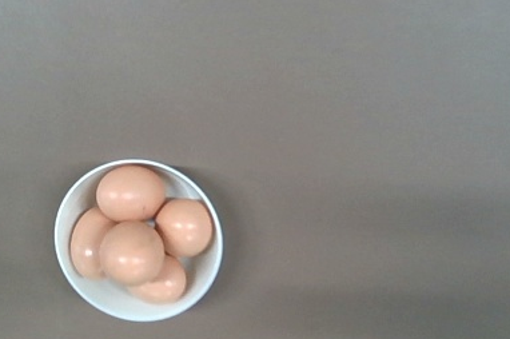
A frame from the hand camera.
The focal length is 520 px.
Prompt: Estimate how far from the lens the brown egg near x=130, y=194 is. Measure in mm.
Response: 348 mm

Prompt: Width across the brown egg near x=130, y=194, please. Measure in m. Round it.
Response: 0.05 m

